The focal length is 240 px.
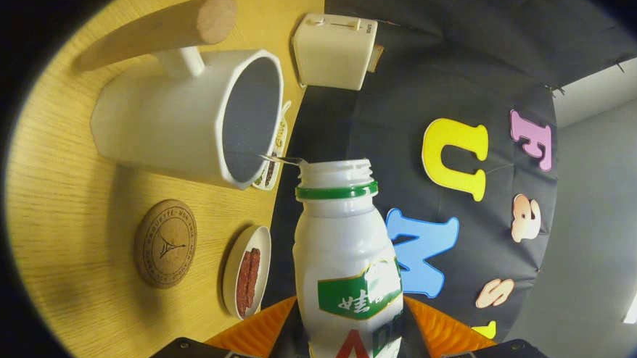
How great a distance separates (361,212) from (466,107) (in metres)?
0.829

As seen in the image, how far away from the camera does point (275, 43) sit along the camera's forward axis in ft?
1.105

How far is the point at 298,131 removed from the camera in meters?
0.714

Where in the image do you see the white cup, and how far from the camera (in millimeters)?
(188, 115), 94 millimeters

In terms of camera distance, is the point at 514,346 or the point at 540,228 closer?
the point at 514,346

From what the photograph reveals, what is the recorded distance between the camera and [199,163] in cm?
10.6

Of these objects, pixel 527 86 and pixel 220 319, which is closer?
pixel 220 319

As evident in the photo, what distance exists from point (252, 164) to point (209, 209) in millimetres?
162

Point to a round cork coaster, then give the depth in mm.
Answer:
(165, 243), 174 mm

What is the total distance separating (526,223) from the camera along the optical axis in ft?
2.112

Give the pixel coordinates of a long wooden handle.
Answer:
(163, 31)

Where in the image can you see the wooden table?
[66, 198]

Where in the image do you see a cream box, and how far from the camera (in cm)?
[334, 51], 39.7 cm

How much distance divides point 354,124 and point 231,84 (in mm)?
644

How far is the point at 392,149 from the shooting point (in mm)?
694

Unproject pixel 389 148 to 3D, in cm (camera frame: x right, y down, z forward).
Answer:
(21.0, -10.8, 69.5)

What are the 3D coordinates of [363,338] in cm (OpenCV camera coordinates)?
(1.9, 8.7, 8.8)

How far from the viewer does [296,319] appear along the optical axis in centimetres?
10.8

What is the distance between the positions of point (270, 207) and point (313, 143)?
0.887ft

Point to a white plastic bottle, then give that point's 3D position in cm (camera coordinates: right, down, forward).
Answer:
[348, 264], at (1.2, 4.1, 9.3)

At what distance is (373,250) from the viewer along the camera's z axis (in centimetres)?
9.7

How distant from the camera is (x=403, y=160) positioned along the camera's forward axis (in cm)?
69.0

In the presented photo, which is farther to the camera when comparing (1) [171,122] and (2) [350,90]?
(2) [350,90]
